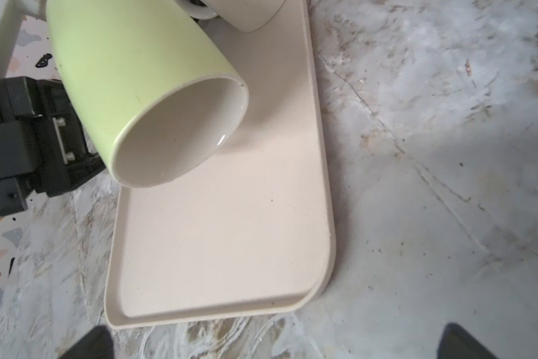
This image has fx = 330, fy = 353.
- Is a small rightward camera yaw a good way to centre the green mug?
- no
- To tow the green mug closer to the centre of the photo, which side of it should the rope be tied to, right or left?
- right
